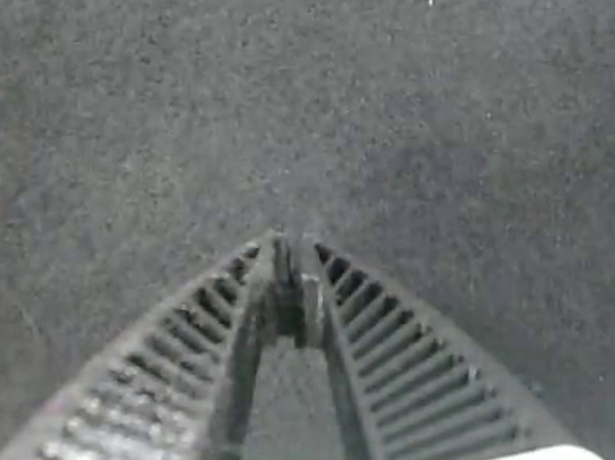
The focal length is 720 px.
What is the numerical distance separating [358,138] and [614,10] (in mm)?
68

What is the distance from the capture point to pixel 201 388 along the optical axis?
0.310 feet

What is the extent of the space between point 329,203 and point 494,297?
43 mm

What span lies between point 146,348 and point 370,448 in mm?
33

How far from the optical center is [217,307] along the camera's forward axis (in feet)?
0.367

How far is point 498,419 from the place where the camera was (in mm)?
89

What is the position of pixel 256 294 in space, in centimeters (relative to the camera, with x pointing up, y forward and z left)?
(-1.0, 11.6, 0.8)

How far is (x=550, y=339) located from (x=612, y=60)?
0.216 feet

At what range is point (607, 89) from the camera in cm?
16.2

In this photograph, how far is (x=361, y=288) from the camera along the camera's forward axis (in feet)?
0.375

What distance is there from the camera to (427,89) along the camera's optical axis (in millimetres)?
167

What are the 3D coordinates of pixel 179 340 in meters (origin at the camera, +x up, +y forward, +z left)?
(-0.015, 0.104, 0.018)

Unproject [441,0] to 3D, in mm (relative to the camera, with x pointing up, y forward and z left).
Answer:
(55, 168, -32)

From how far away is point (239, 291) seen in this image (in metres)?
0.115

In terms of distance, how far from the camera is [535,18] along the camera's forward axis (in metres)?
0.165

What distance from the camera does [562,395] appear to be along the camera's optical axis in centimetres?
15.8

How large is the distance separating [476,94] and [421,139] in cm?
1.7
